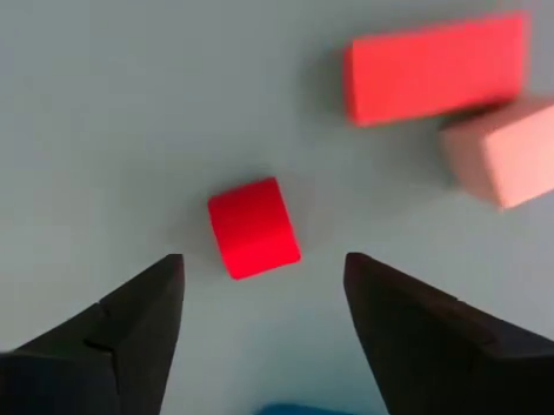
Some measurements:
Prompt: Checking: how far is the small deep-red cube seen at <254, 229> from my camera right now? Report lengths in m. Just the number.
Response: 0.150

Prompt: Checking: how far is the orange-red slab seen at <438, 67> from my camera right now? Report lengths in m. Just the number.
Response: 0.138

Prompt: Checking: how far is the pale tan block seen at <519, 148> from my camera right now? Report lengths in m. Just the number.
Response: 0.130

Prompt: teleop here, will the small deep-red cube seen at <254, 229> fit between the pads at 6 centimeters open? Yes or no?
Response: Yes

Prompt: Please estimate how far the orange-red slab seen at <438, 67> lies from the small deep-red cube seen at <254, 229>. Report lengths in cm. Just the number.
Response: 8.9

